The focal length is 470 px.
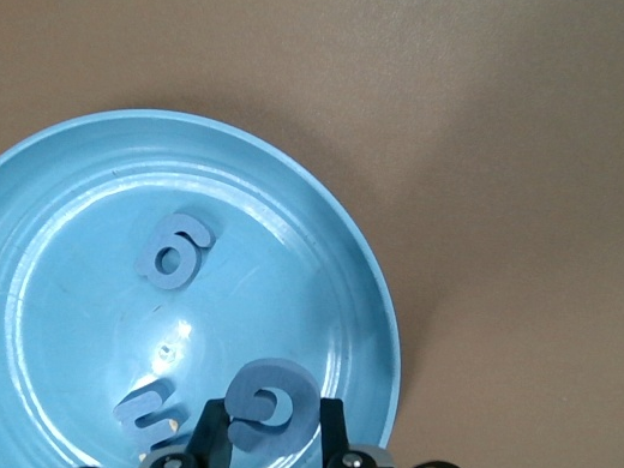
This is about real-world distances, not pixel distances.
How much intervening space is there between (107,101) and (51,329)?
0.105 metres

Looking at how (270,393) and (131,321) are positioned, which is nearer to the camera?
(270,393)

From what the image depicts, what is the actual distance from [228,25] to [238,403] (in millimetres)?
150

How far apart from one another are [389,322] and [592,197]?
0.331 ft

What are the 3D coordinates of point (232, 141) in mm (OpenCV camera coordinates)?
(-30, -35, 175)

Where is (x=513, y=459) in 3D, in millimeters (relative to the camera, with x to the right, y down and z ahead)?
(90, 101, 203)

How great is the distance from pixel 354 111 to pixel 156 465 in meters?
0.148

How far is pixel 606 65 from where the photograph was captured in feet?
0.620

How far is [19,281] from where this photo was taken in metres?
0.201

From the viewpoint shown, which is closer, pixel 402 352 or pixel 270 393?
pixel 270 393

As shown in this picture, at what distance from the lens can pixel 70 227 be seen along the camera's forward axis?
20.0 centimetres

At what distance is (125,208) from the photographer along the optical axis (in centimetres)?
19.9

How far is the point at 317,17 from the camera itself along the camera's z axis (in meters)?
0.193

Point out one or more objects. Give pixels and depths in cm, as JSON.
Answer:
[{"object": "blue letter", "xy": [269, 406], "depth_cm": 14.6}]

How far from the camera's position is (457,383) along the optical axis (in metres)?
0.202

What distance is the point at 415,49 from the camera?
192 mm

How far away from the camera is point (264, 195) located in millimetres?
191
